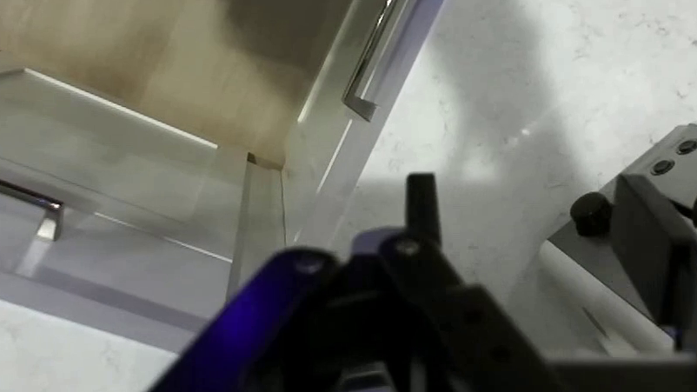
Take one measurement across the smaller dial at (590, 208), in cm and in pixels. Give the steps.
True span ≈ 2.9 cm
Opposite edges: (590, 192), (590, 237)
Span in pixels = 237 - 192 = 45 px
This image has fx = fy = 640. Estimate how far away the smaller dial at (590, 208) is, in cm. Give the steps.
Depth = focal length × true span / span in pixels = 640 × 2.9 / 45 = 41.2 cm
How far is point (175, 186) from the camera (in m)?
0.835
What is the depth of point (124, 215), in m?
0.660
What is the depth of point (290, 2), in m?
1.307
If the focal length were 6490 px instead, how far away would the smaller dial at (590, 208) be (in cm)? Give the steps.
Depth = focal length × true span / span in pixels = 6490 × 2.9 / 45 = 418.2 cm
